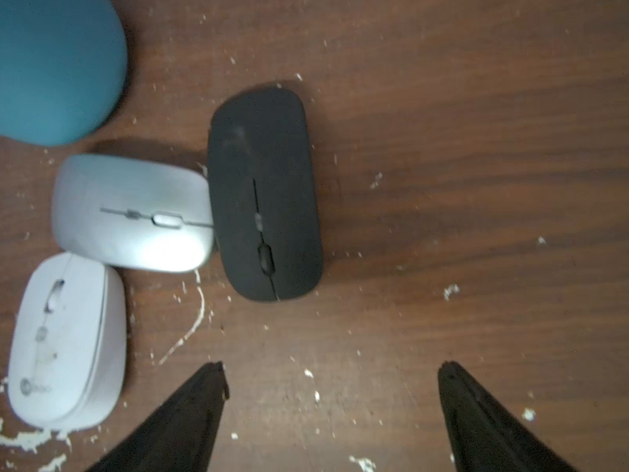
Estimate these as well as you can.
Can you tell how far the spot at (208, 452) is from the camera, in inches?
3.3 inches.
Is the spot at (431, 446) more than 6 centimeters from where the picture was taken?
yes
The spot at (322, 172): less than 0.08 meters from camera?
no
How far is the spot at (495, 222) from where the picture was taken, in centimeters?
Depth: 13.9 centimeters.
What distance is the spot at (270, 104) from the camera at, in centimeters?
The camera is 13.8 centimeters from the spot at (270, 104).
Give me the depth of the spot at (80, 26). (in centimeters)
14.1 centimeters, roughly.
